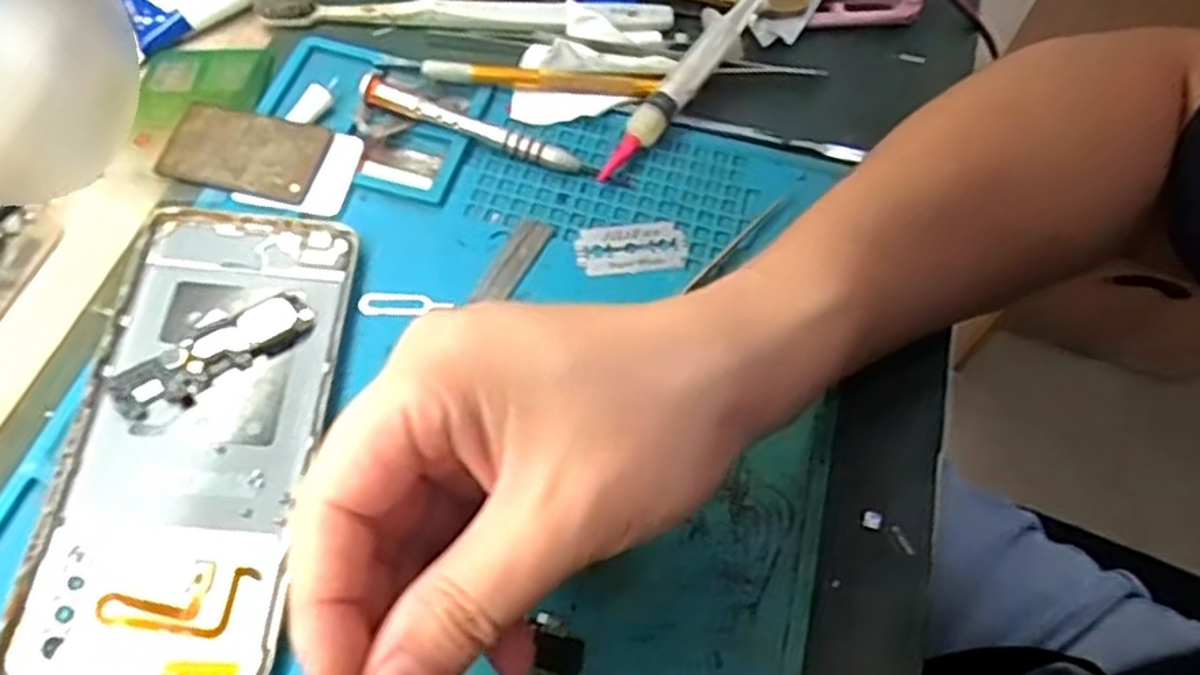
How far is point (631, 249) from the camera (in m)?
0.325
